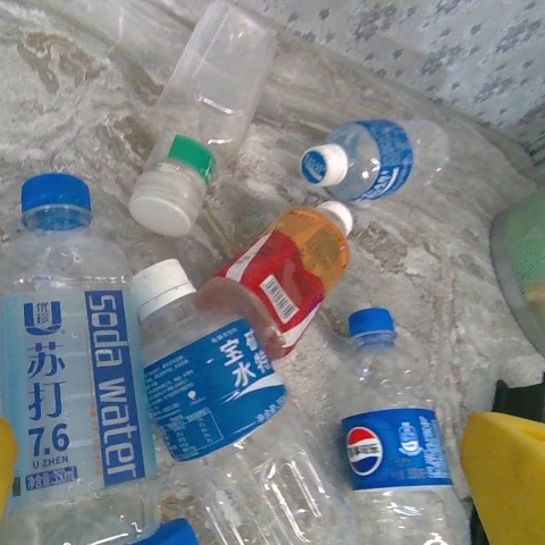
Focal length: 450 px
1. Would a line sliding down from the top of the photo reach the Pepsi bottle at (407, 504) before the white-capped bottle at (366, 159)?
no
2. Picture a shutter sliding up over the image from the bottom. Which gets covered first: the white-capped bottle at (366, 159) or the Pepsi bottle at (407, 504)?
the Pepsi bottle
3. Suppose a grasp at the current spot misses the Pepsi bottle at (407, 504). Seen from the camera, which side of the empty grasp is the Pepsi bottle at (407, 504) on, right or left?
right
